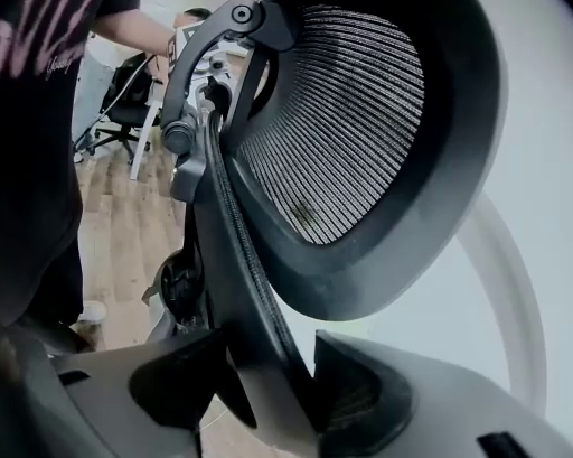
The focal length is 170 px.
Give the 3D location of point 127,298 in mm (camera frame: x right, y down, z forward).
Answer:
(-883, 362, 660)

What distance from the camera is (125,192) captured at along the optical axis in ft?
3.422

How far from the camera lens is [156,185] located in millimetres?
1313

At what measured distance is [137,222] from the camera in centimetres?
98.0

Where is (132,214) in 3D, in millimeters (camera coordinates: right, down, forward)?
(-1134, -141, 986)

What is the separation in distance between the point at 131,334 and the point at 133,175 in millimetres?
1305

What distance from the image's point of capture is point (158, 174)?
1.417m

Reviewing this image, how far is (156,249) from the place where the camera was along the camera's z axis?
3.193 feet

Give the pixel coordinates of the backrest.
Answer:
[351,133]

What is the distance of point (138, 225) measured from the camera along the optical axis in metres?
0.972

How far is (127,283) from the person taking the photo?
0.705 meters

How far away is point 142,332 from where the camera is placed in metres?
0.610
